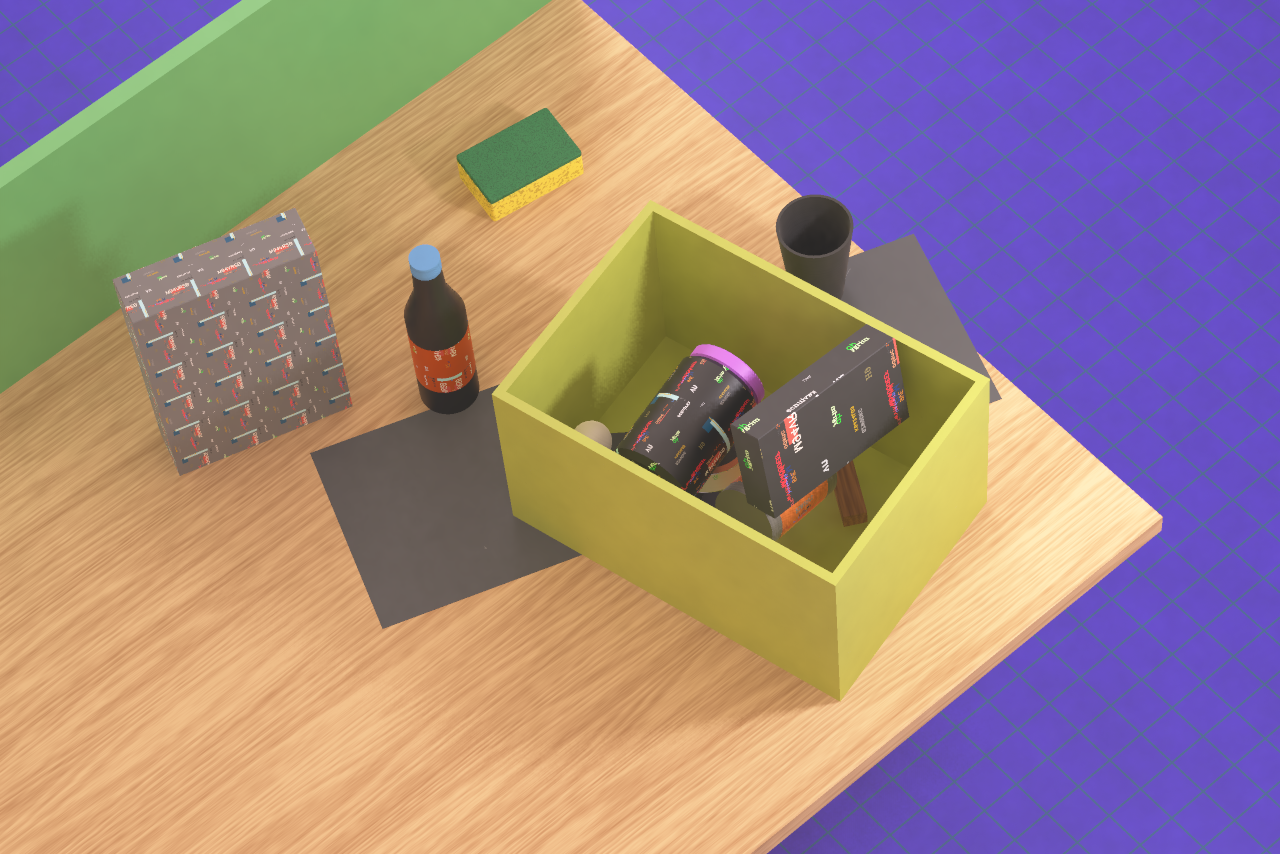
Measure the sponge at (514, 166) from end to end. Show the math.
Actual size ~ 11.6 cm
Opposite edges: (470, 191), (569, 137)
Apparent size = sqrt((569 - 470)**2 + (191 - 137)**2) = 113 px
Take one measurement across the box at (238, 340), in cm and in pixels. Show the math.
Actual size ~ 18.9 cm
Opposite edges: (143, 378), (328, 305)
Apparent size = sqrt((328 - 143)**2 + (378 - 305)**2) = 199 px
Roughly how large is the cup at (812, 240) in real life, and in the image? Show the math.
Actual size ~ 8.8 cm
Opposite edges: (806, 281), (819, 195)
Apparent size = sqrt((819 - 806)**2 + (281 - 195)**2) = 87 px
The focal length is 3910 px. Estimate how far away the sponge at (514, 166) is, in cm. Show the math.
Distance from the camera = focal length * actual size / apparent size = 3910 * 11.6 / 113 = 401.4 cm
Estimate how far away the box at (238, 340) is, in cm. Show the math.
Distance from the camera = focal length * actual size / apparent size = 3910 * 18.9 / 199 = 371.4 cm
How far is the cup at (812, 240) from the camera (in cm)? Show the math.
Distance from the camera = focal length * actual size / apparent size = 3910 * 8.8 / 87 = 395.5 cm
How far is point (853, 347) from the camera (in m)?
3.618
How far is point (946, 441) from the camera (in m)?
3.578
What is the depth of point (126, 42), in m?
4.942
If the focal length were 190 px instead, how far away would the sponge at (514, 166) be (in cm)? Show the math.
Distance from the camera = focal length * actual size / apparent size = 190 * 11.6 / 113 = 19.5 cm
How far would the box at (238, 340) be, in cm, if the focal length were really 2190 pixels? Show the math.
Distance from the camera = focal length * actual size / apparent size = 2190 * 18.9 / 199 = 208.0 cm
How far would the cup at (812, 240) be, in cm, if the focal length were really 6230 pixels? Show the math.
Distance from the camera = focal length * actual size / apparent size = 6230 * 8.8 / 87 = 630.2 cm
